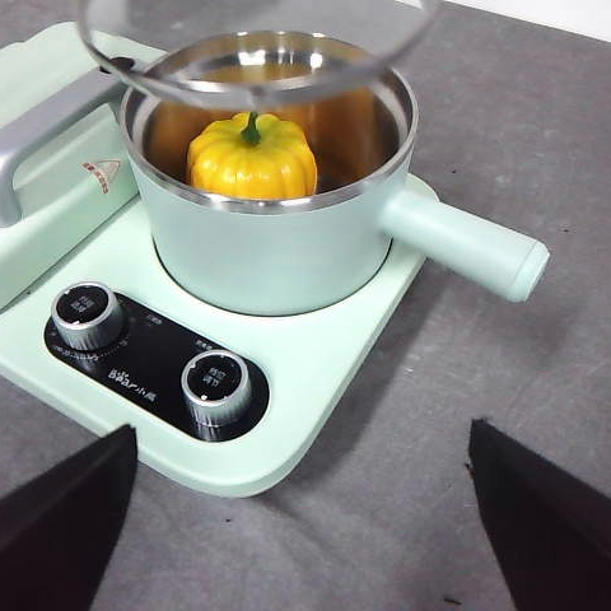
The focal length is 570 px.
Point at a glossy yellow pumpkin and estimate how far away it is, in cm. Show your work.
Pixel: (250, 155)
Edge pixels: (187, 155), (312, 155)
Size in the image = 312 - 187 = 125 px
Real size ≈ 7.6 cm
Depth = focal length * real size / size in the image = 570 * 7.6 / 125 = 34.7 cm
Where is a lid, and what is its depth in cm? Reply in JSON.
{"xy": [242, 54], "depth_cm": 35.5}
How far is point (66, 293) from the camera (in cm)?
30.9
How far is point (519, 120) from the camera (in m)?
0.541
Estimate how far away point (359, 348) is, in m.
0.315
